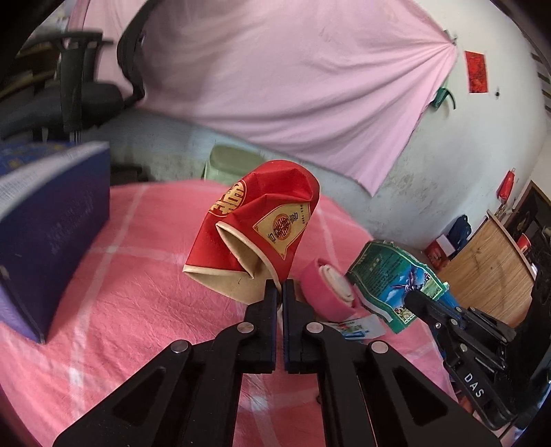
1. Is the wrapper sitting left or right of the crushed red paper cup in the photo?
Right.
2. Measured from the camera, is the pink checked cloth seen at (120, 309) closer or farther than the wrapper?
Closer.
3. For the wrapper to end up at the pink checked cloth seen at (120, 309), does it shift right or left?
Left.
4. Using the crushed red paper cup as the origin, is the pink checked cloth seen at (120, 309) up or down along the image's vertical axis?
Down.
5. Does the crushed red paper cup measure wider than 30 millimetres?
Yep.
